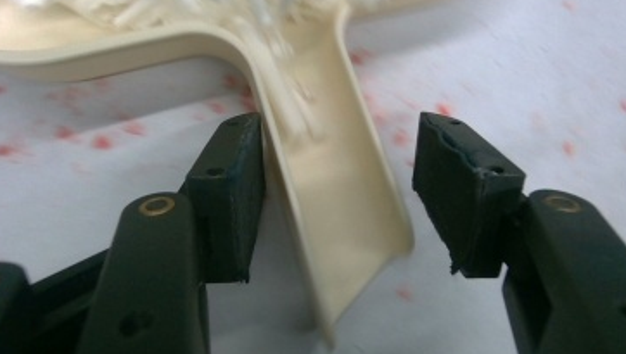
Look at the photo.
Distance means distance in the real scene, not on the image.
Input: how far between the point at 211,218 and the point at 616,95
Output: 5.7 in
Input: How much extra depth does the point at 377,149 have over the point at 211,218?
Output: 1.1 in
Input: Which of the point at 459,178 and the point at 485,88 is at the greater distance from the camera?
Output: the point at 485,88
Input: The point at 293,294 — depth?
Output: 4.1 in
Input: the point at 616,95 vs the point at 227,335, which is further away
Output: the point at 616,95
